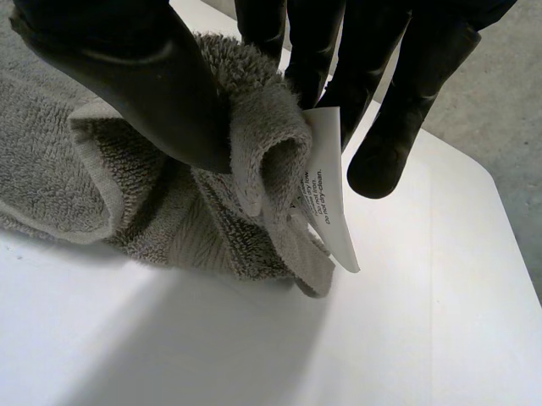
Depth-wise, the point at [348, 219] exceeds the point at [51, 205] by one hundred twenty-five millimetres.
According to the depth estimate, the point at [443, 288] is two hundred eighty-one millimetres from the camera.
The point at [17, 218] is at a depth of one hundred sixty-four millimetres.
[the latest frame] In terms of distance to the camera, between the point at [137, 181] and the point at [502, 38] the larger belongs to the point at [502, 38].
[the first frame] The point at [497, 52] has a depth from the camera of five hundred twenty-seven millimetres.
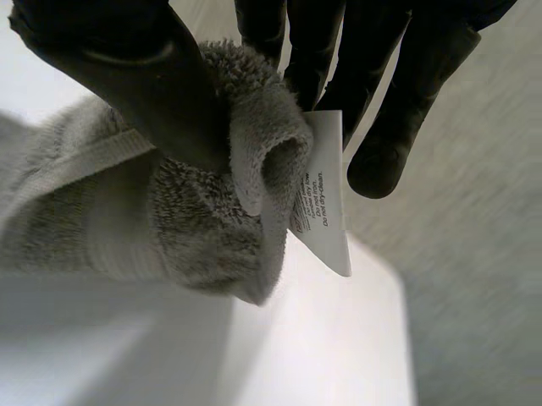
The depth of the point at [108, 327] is two hundred sixty-three millimetres.
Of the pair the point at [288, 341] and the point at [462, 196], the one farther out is the point at [462, 196].
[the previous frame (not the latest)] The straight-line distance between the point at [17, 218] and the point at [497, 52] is six hundred fifty-seven millimetres.
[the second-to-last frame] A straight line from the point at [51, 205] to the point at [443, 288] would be two hundred ninety-two millimetres long.
